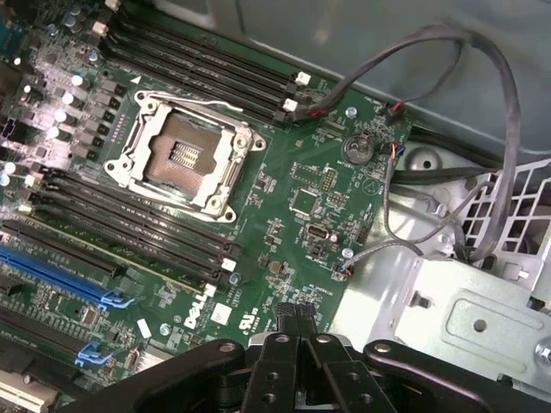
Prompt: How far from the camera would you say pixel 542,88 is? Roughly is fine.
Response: Roughly 17 centimeters.

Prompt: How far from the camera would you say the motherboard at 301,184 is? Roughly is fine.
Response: Roughly 24 centimeters.

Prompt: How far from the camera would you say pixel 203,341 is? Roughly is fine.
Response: Roughly 24 centimeters.

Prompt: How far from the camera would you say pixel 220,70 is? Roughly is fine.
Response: Roughly 24 centimeters.

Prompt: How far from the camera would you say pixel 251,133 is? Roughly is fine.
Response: Roughly 24 centimeters.

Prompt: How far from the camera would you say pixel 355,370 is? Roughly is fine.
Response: Roughly 9 centimeters.

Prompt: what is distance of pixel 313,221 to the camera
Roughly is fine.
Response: Roughly 24 centimeters.

